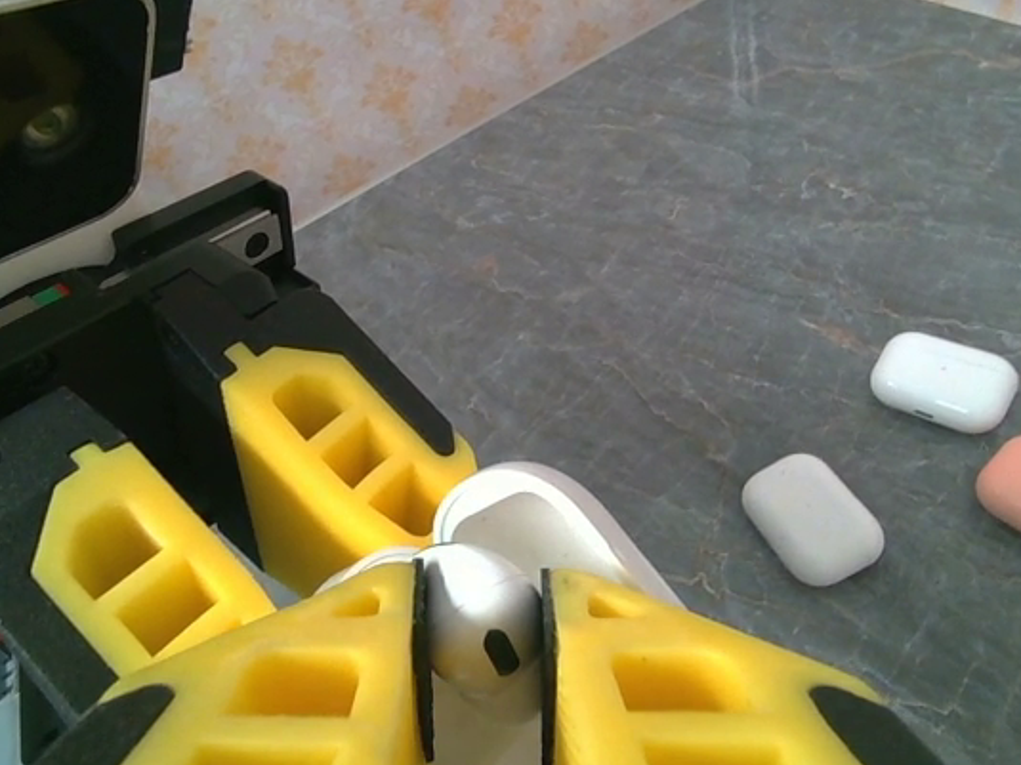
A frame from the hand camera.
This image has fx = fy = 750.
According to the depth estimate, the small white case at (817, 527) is 33 centimetres from the camera.
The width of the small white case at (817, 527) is 6 centimetres.
